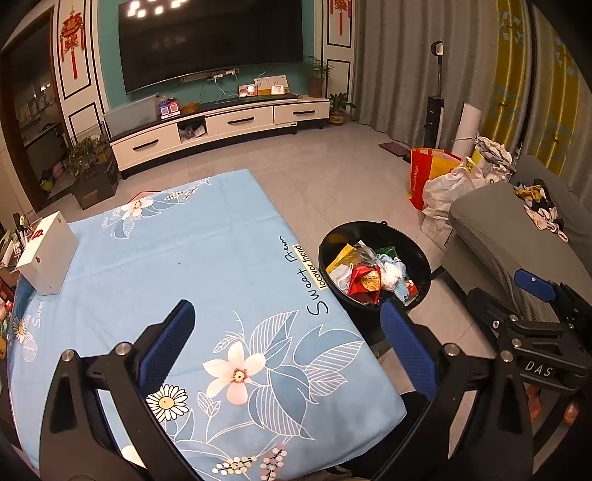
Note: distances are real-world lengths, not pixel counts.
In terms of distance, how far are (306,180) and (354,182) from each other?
1.024 feet

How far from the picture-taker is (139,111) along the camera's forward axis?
1.337 m

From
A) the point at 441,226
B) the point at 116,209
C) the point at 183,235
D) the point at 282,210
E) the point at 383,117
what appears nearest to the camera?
the point at 183,235

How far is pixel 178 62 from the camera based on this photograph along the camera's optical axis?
1.321m

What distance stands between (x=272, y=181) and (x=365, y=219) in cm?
62.5

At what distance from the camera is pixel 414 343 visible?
7.1 cm

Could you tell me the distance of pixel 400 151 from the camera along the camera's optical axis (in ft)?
5.899

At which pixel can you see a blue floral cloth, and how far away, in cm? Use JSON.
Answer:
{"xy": [207, 259], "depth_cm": 41.1}

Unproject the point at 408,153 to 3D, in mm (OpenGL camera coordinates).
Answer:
(1108, 773, -1763)

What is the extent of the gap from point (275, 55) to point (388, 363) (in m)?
2.385

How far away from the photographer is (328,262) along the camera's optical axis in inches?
18.26

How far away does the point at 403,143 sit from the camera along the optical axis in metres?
1.982

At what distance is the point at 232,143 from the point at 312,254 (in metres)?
1.427

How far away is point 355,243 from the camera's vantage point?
1.636 feet

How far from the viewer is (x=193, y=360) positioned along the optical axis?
0.275 m

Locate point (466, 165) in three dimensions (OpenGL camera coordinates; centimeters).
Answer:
(90.3, 36.7, -83.9)

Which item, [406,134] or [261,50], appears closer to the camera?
[261,50]

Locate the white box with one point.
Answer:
[46,253]
